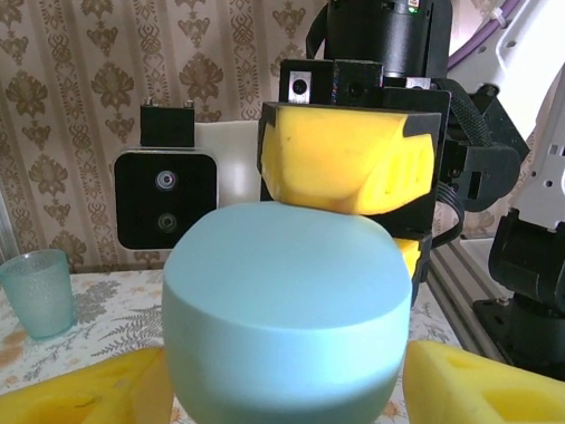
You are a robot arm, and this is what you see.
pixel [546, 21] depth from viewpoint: 28.1 cm
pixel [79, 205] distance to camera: 74.2 cm
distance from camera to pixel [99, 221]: 75.0 cm
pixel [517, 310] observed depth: 42.7 cm
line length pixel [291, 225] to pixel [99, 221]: 73.7 cm
